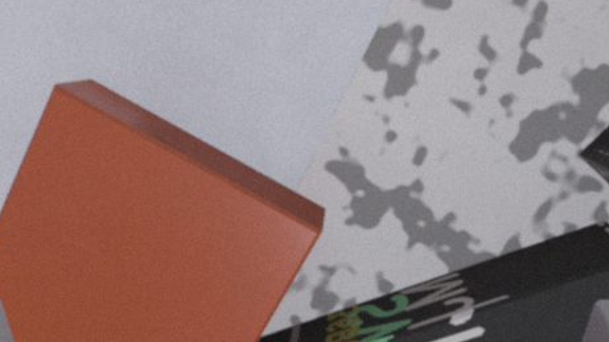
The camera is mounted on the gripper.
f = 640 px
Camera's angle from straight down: 11 degrees
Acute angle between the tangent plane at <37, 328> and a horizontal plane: 0 degrees
